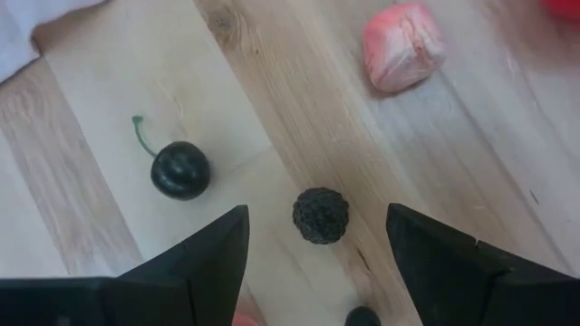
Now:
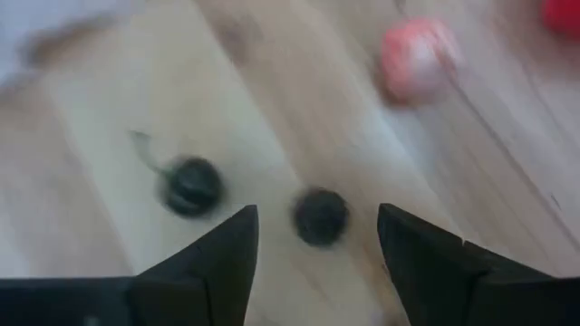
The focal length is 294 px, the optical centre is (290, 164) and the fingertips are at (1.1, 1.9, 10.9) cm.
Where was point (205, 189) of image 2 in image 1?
[193, 174]
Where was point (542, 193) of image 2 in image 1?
[521, 188]
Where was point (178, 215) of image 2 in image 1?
[170, 197]
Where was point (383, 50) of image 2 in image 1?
[364, 39]
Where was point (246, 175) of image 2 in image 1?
[235, 163]
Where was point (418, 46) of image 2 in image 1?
[394, 36]
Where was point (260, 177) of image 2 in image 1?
[248, 165]
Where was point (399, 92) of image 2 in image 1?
[378, 83]
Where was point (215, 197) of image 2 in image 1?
[205, 183]
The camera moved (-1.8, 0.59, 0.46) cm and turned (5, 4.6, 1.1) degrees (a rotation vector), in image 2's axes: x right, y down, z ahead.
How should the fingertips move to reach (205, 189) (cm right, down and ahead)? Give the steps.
In image 1: (193, 174)
Lens distortion: small
With the camera's turn undone = (193, 174) rotated by (-5, -4.6, -1.1) degrees = (166, 203)
Shift in x = 166 − 205 = -39 px
Pixels from centre = 166 − 290 = -124 px
Depth = (focal length × move right − pixels from centre × move ahead) ÷ shift = (294 × (-1.8) − (-124) × 0.46) ÷ (-39) = (-529.2 − (-57.04)) ÷ (-39) = -472.16 ÷ (-39) = 12.1 cm
Right of the camera = (x − centre x) × depth ÷ focal length = (205 − 290) × 12.1 ÷ 294 = -3.5 cm
Down from the camera = (y − centre y) × depth ÷ focal length = (189 − 164) × 12.1 ÷ 294 = 1.0 cm
From the fingertips = (right, down, depth) − fingertips = (-3.5, 1.0, 12.1) − (1.1, 1.9, 10.9) = (-4.6, -0.9, 1.2) cm
Between the fingers? maybe
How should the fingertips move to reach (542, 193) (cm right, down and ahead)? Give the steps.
In image 1: (521, 188)
Lens distortion: small
With the camera's turn undone = (521, 188) rotated by (-5, -4.6, -1.1) degrees = (488, 208)
Shift in x = 488 − 542 = -54 px
Pixels from centre = 488 − 290 = 198 px
Depth = (focal length × move right − pixels from centre × move ahead) ÷ shift = (294 × (-1.8) − 198 × 0.46) ÷ (-54) = (-529.2 − 91.08) ÷ (-54) = -620.28 ÷ (-54) = 11.5 cm
Right of the camera = (x − centre x) × depth ÷ focal length = (542 − 290) × 11.5 ÷ 294 = 9.9 cm
Down from the camera = (y − centre y) × depth ÷ focal length = (193 − 164) × 11.5 ÷ 294 = 1.1 cm
From the fingertips = (right, down, depth) − fingertips = (9.9, 1.1, 11.5) − (1.1, 1.9, 10.9) = (8.8, -0.8, 0.6) cm
Between the fingers? no
